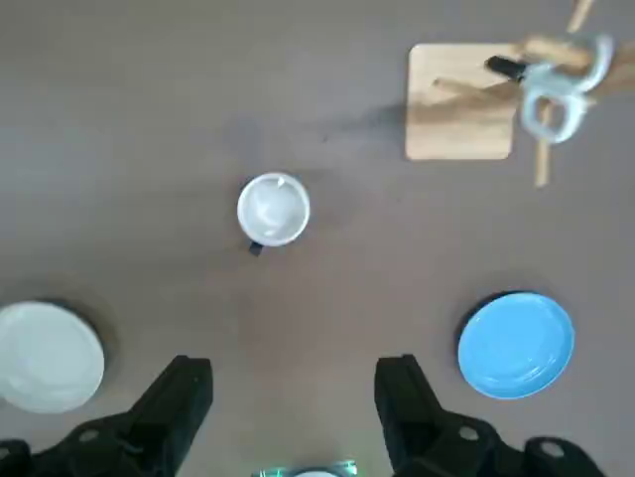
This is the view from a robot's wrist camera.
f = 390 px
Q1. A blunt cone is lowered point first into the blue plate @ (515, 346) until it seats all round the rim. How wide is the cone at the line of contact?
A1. 0.183 m

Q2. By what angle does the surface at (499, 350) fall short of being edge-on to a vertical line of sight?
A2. 90°

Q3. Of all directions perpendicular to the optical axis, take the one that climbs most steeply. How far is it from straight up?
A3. 76°

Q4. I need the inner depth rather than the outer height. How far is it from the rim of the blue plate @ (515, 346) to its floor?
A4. 0.018 m

